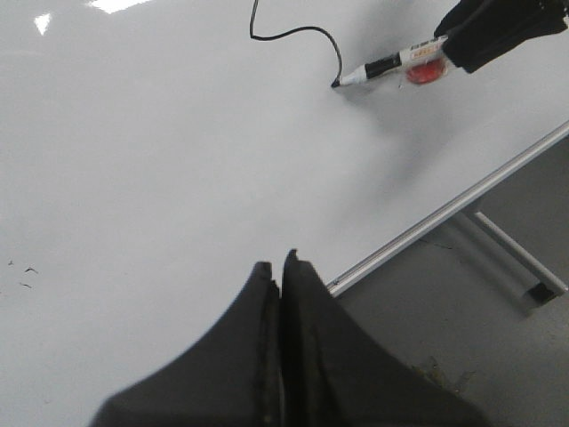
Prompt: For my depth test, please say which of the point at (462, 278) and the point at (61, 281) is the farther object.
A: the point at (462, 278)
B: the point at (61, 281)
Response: A: the point at (462, 278)

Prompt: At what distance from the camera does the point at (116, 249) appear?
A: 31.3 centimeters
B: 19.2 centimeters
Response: A: 31.3 centimeters

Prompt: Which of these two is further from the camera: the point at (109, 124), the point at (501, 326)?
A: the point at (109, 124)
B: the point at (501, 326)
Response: B: the point at (501, 326)

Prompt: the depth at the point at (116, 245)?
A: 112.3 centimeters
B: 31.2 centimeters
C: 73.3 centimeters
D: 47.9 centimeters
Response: B: 31.2 centimeters

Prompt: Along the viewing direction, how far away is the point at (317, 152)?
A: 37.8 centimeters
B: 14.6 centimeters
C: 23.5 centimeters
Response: A: 37.8 centimeters

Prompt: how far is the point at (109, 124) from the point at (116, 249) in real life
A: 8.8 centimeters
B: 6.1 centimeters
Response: A: 8.8 centimeters

